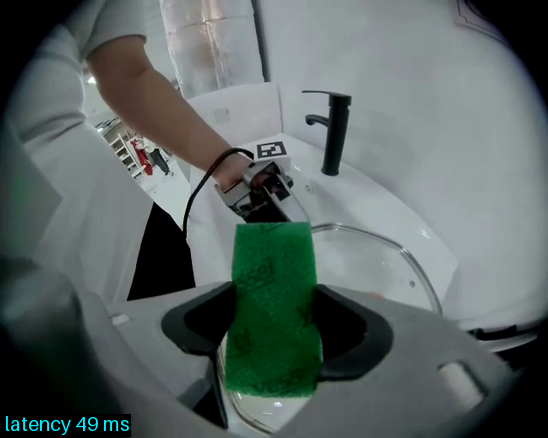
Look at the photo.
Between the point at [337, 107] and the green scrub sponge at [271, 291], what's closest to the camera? The green scrub sponge at [271, 291] is closer.
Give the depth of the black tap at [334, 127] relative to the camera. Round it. 22 centimetres.
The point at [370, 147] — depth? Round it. About 24 centimetres from the camera.
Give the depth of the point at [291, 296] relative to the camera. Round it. Looks like 8 centimetres.
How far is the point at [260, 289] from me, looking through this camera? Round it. The point at [260, 289] sits about 8 centimetres away.
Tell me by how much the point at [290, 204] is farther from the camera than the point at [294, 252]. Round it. Roughly 9 centimetres farther from the camera.
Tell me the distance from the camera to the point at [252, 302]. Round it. Roughly 8 centimetres.
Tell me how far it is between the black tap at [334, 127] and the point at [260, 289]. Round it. About 30 centimetres.
